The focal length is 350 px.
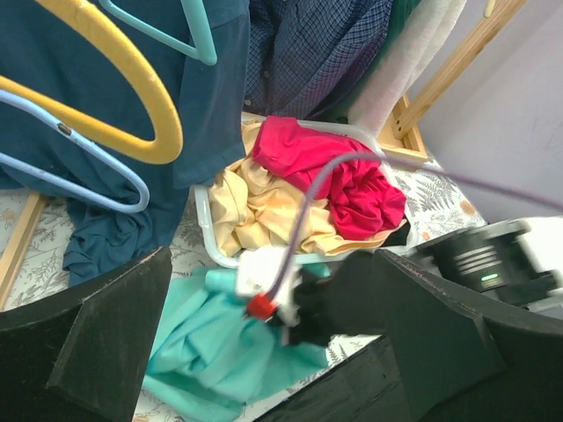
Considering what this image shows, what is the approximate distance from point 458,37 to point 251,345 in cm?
80.7

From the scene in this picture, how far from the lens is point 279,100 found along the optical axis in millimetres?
635

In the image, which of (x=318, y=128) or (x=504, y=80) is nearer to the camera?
(x=318, y=128)

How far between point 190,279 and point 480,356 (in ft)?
1.45

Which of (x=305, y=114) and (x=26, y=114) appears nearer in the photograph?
(x=26, y=114)

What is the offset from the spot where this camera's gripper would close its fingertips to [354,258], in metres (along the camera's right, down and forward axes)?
(0.060, 0.014, 0.104)

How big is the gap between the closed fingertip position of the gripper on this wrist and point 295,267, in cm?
19.9

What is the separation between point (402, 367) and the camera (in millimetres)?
117

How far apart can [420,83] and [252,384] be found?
80.0 centimetres

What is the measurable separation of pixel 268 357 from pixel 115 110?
0.35 m

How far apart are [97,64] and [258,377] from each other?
38.3cm

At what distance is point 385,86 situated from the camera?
572 mm

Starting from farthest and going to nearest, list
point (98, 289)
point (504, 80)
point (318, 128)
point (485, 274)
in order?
point (504, 80)
point (318, 128)
point (485, 274)
point (98, 289)

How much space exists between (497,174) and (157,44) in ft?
2.58

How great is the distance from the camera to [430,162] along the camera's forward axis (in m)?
0.86

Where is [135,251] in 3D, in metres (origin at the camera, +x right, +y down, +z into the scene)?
(-0.201, 0.053, 0.495)

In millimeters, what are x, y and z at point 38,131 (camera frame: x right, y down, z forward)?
(-285, -100, 411)

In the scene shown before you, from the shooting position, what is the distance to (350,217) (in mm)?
525

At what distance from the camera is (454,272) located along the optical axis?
0.906 ft

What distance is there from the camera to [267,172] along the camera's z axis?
19.54 inches

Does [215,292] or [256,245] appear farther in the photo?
[256,245]

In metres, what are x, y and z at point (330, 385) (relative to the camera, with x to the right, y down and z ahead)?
(0.081, 0.249, 0.498)

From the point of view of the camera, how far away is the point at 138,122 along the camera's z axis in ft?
1.37

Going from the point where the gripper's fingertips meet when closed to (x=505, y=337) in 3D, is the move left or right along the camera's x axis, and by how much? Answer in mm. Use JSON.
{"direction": "right", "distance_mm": 45}

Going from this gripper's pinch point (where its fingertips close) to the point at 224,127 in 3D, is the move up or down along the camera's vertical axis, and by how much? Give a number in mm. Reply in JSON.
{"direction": "up", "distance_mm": 126}

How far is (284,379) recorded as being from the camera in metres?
0.43

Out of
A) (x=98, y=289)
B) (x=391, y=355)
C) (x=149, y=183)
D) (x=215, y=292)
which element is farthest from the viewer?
(x=391, y=355)
